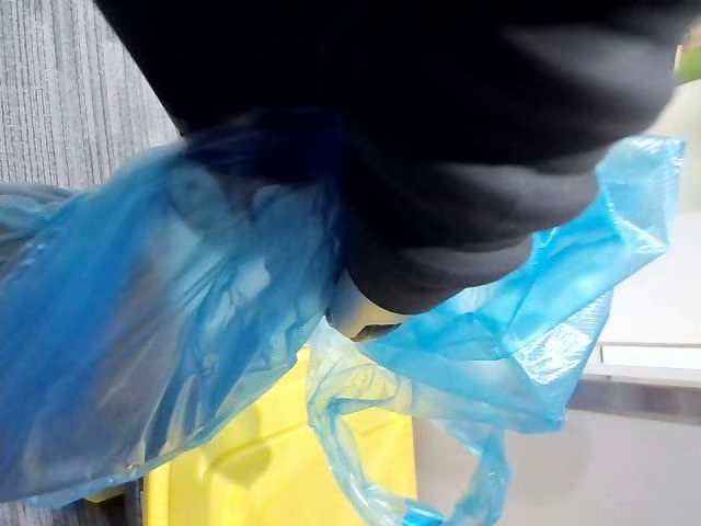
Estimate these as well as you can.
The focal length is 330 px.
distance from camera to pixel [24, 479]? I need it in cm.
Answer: About 8.0 cm.
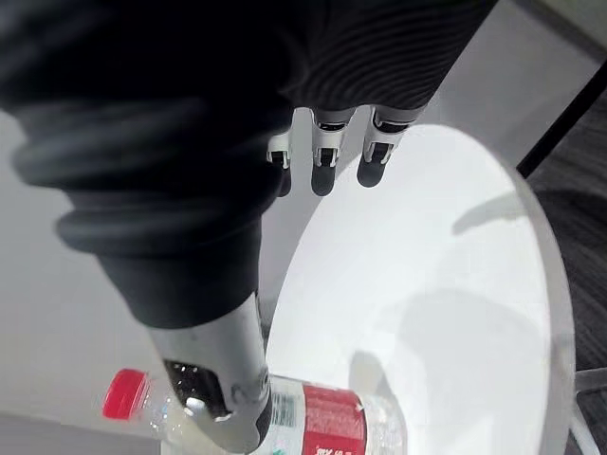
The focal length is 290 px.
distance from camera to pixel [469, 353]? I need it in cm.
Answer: About 18.0 cm.
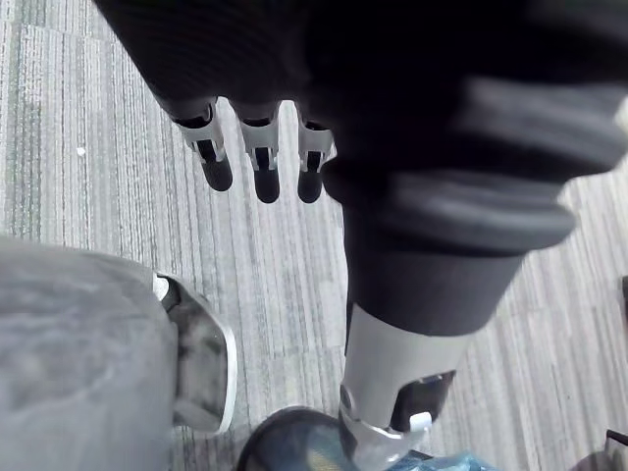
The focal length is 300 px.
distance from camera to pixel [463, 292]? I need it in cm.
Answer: About 6.7 cm.
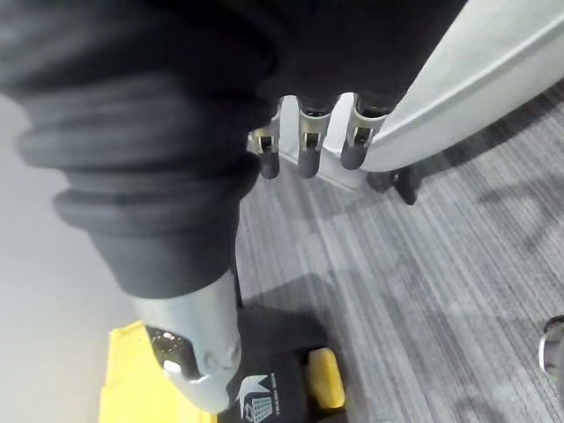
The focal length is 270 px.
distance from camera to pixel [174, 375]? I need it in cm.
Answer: About 6.7 cm.
